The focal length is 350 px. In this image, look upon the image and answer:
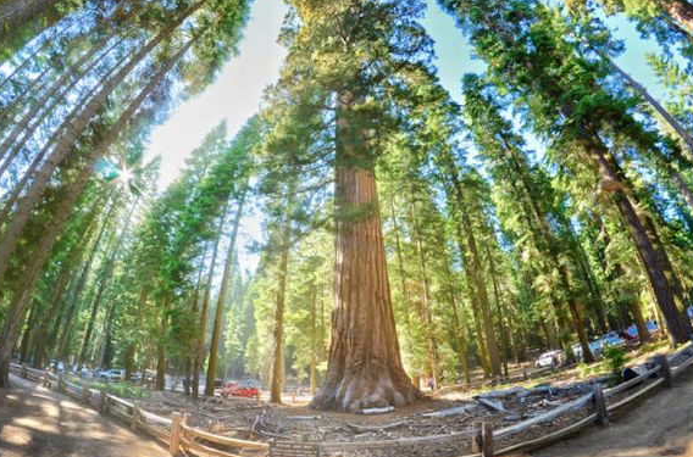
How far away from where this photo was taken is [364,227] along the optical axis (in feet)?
38.3

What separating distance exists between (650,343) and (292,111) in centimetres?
2164

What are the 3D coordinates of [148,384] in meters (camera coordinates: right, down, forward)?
(-14.20, 11.20, 25.34)

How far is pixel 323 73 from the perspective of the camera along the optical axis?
9.33 m

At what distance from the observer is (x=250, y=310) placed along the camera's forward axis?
6342 cm

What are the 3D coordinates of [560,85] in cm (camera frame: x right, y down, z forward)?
(852, -568, 1380)

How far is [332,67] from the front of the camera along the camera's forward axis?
9.54m

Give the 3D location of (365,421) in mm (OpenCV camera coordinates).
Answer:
(495, 4940, 8945)

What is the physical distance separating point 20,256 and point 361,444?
661 inches

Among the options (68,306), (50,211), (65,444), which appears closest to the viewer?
(65,444)

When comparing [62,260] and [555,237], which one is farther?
[62,260]

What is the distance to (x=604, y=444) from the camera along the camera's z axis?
21.0ft

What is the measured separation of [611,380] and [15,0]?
16.2m

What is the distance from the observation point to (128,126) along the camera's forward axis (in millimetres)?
13589

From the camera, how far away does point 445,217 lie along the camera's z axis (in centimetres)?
2323

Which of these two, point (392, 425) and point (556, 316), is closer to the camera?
point (392, 425)

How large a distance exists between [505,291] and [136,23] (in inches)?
1124

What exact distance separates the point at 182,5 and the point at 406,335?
19718 mm

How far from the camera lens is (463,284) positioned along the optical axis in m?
24.7

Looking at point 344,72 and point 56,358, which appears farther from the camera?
point 56,358

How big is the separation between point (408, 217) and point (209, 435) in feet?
55.2

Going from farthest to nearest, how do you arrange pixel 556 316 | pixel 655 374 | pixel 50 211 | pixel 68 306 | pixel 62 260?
pixel 68 306 → pixel 62 260 → pixel 556 316 → pixel 50 211 → pixel 655 374

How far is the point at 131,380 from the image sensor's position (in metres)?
25.5
